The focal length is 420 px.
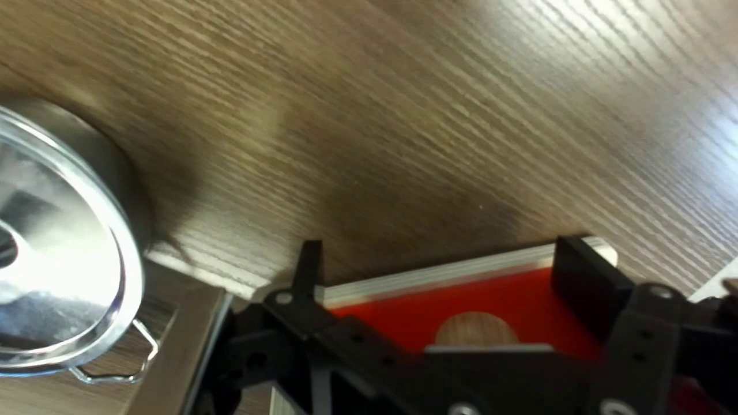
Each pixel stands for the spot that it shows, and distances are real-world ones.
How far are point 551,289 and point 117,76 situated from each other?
171 millimetres

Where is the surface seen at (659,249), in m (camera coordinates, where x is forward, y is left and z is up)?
(0.186, -0.126, -0.018)

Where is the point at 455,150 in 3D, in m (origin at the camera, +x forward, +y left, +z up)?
(0.159, -0.032, 0.022)

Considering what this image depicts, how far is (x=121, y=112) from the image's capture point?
146 millimetres

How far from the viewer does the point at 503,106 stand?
15.3 cm

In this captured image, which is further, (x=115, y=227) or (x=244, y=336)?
(x=115, y=227)

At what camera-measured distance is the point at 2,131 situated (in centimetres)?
12.1

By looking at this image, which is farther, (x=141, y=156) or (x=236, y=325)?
(x=141, y=156)

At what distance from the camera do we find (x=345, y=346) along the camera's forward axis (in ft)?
0.290

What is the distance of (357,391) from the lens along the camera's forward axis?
0.083 metres

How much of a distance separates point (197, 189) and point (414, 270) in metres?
0.092

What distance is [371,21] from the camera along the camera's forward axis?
13.8 cm

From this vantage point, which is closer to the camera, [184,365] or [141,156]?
[184,365]

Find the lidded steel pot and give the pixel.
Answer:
(57,230)

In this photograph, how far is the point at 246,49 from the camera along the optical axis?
5.48 inches

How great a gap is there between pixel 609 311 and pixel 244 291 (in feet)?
0.454

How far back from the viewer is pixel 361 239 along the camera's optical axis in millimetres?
174

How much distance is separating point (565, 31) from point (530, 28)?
12mm
